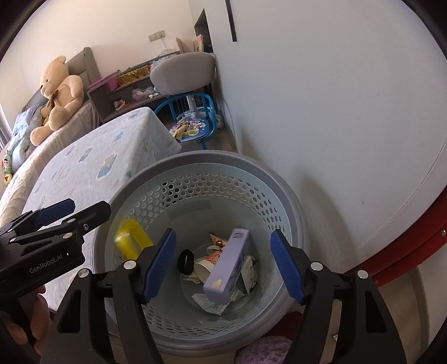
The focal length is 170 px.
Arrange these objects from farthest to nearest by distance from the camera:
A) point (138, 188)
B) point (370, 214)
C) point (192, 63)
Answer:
point (192, 63)
point (138, 188)
point (370, 214)

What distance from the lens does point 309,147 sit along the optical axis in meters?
0.233

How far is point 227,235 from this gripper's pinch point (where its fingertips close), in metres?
0.260

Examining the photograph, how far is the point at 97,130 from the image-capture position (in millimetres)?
546

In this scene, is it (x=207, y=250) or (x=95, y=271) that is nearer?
(x=95, y=271)

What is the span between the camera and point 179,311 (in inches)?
10.27

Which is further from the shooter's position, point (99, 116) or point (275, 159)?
point (99, 116)

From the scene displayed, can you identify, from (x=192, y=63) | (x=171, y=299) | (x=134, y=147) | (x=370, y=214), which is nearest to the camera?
(x=370, y=214)

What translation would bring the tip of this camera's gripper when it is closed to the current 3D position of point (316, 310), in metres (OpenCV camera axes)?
(0.033, 0.009, -0.085)

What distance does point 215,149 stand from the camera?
1021 millimetres

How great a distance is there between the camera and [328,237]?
226mm

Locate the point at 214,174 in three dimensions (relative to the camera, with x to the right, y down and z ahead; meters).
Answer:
(-0.016, -0.021, 0.272)

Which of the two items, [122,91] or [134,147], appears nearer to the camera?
[134,147]

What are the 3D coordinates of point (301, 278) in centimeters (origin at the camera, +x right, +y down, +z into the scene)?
(3.7, 4.3, 6.7)

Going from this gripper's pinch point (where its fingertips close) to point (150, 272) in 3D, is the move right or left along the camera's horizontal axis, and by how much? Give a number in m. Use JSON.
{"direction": "left", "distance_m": 0.037}

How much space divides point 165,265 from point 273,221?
0.174m

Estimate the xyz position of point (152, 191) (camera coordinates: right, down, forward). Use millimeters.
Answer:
(-116, 6, 266)

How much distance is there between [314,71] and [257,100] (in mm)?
257

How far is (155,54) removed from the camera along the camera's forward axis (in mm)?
1296

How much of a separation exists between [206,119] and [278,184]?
0.918m

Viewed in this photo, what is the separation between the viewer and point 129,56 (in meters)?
1.221

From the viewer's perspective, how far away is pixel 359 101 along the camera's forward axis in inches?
4.25

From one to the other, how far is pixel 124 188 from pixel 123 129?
0.351 m

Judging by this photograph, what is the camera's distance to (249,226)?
30.5cm

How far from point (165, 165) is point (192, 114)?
3.114 feet

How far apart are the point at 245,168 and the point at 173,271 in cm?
28.8

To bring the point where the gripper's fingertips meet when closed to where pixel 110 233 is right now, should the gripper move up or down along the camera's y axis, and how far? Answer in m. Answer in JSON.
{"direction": "down", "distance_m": 0.028}
